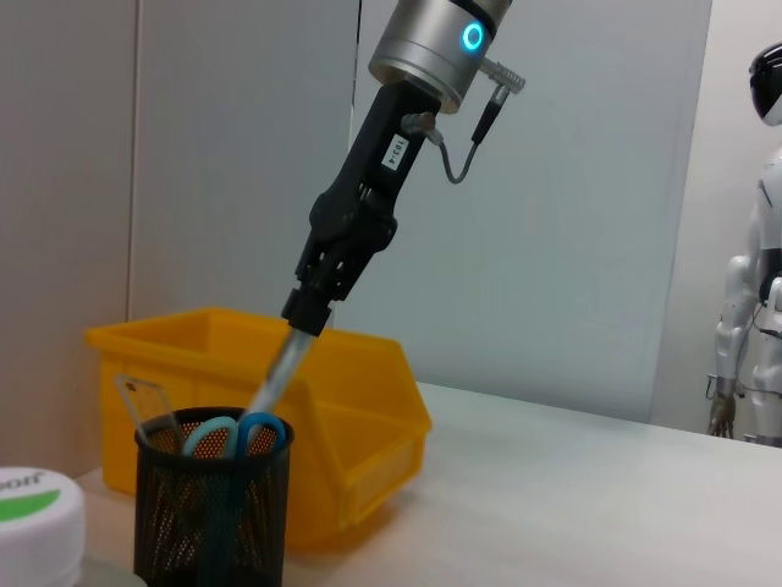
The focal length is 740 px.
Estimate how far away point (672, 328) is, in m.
2.596
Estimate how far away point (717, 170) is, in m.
2.467
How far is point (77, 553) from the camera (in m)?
0.144
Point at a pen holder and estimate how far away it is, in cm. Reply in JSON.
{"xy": [210, 513], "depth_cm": 37.2}
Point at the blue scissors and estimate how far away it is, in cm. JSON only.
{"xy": [240, 431], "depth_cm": 38.5}
